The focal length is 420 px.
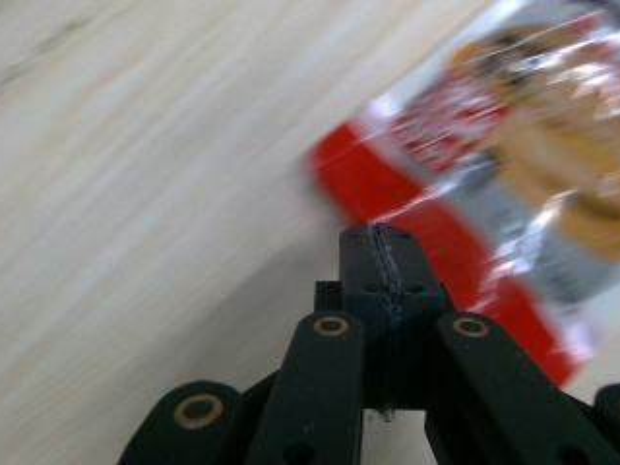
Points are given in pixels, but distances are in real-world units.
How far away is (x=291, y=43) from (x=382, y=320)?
0.101 meters

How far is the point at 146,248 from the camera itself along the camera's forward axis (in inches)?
5.08

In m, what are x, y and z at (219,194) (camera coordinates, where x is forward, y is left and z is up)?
(0.130, 0.027, 0.012)

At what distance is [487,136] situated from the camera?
0.413 feet

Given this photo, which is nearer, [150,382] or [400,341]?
[400,341]

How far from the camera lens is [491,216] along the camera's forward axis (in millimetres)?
122

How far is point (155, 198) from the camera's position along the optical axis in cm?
13.1

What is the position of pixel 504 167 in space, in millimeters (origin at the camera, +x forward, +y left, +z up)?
(124, -59, 20)

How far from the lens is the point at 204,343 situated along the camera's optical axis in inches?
4.87

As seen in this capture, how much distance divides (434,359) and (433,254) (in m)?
0.039

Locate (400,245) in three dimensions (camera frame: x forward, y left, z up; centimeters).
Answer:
(9.0, -2.0, -0.3)

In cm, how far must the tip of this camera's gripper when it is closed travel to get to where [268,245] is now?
3.3

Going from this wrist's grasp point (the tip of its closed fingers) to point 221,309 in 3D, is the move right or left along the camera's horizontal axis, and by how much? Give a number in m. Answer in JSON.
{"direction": "left", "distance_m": 0.043}

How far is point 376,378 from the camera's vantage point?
7.7 centimetres

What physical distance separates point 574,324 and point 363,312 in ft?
0.264

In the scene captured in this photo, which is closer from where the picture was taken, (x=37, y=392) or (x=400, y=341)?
(x=400, y=341)

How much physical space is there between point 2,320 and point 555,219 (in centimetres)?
16.6

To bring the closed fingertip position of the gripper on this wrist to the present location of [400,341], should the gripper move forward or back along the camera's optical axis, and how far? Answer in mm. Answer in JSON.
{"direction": "back", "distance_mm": 37}

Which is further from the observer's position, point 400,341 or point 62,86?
point 62,86

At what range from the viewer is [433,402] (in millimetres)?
74

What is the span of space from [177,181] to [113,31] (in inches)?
2.19

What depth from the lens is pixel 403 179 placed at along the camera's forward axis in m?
0.126

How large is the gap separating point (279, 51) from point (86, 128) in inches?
2.59

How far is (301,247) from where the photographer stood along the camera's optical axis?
12.6 centimetres

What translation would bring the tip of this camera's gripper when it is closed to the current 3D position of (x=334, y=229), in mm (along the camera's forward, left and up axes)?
(14, 10, 8)
